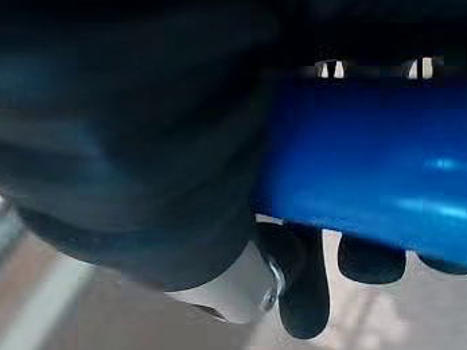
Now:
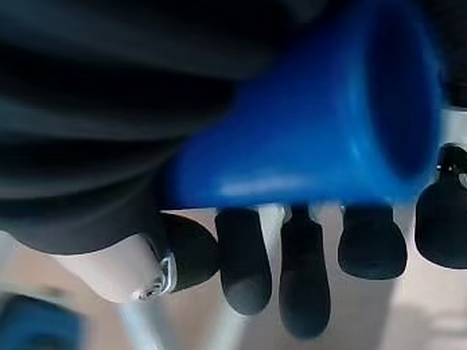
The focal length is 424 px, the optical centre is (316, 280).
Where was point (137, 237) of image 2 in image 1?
on the gripper
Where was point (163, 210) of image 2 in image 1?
on the gripper
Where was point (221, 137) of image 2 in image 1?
on the gripper
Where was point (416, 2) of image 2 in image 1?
on the gripper
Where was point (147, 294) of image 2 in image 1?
on the gripper
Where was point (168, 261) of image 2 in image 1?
on the gripper
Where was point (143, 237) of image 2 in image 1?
on the gripper
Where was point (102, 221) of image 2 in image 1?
on the gripper
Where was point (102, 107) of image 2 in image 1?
on the gripper
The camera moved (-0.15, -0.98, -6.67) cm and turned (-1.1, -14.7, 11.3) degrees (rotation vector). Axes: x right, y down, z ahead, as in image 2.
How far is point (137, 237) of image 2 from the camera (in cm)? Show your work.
Match in image 1: it moves with the camera, so can't triangulate
Estimated depth ≈ 8.6 cm
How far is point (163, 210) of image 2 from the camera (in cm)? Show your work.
Match in image 1: it moves with the camera, so can't triangulate
Estimated depth ≈ 9.5 cm
